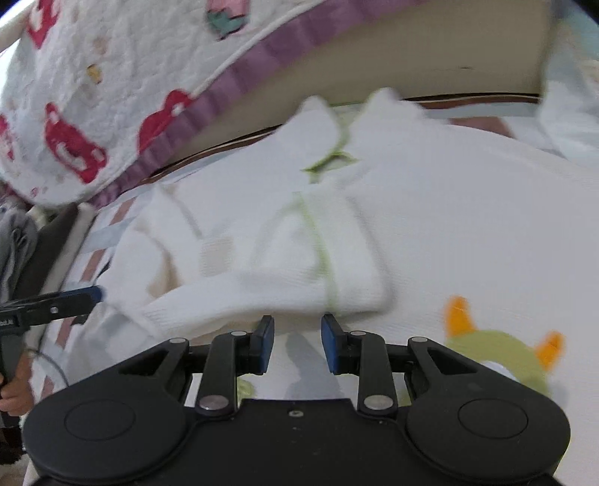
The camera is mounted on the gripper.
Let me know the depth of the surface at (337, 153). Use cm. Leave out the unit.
26
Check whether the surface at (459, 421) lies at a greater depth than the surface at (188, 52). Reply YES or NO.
NO.
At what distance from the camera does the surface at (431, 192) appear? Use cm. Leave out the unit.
19
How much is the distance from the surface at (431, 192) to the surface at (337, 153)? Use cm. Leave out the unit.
11
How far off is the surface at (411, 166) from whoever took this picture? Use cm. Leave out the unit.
21
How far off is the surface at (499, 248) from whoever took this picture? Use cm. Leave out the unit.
15
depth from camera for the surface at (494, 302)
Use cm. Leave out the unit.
13
